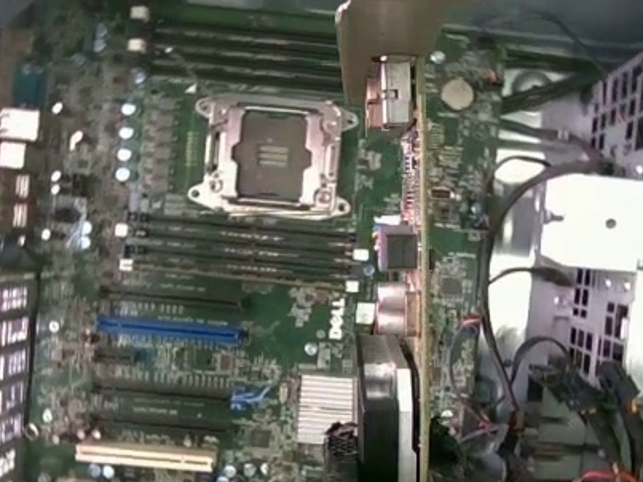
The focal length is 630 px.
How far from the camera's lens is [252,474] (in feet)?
1.33

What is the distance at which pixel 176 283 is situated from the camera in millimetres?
408

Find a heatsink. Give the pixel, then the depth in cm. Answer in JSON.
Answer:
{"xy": [326, 407], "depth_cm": 39.8}

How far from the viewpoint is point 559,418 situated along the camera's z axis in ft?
1.08

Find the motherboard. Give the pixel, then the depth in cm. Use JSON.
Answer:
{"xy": [249, 291], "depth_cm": 40.6}

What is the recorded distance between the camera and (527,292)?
416 millimetres

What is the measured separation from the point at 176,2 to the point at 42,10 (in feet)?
0.28

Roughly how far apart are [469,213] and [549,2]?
13.2 cm

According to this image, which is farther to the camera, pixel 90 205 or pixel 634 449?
pixel 90 205

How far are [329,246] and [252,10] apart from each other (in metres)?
0.16

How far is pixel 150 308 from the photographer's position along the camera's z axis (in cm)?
40.8

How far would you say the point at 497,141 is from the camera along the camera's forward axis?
0.41 m

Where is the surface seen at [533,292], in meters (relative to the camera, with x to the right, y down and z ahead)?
(0.144, 0.035, 0.416)

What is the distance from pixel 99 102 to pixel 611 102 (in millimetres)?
322

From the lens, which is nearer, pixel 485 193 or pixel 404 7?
pixel 404 7

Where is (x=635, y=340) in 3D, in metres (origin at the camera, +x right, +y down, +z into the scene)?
(0.168, 0.053, 0.324)

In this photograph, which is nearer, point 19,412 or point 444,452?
point 444,452

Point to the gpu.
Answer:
(399, 260)

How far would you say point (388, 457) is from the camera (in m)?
0.13

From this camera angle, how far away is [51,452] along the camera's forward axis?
1.350 ft
